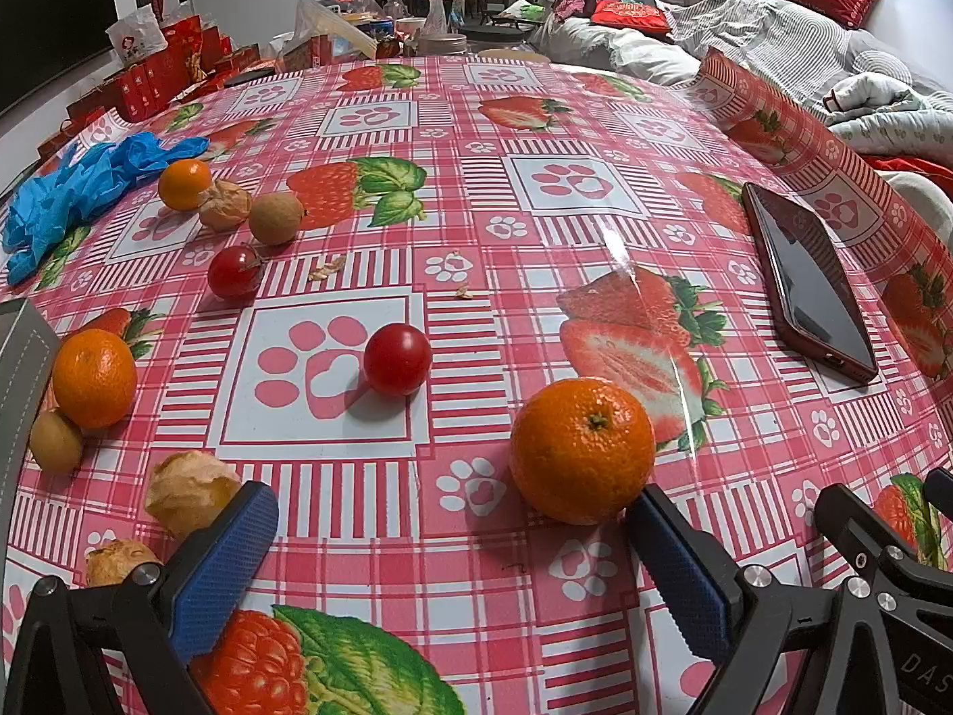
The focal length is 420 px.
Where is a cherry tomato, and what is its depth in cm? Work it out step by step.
Position in the image: (398, 351)
Endpoints: (394, 395), (401, 323)
Size in pixels = √((401 - 394)² + (395 - 323)²) = 72 px
Physical size ≈ 2.3 cm
Depth = focal length · physical size / size in pixels = 420 · 2.3 / 72 = 13.4 cm
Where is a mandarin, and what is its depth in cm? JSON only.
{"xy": [582, 446], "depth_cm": 9.3}
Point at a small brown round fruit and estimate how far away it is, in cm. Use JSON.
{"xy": [275, 220], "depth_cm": 17.1}
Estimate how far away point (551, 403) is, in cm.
10.1
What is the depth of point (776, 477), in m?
0.116
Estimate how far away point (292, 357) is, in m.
0.147
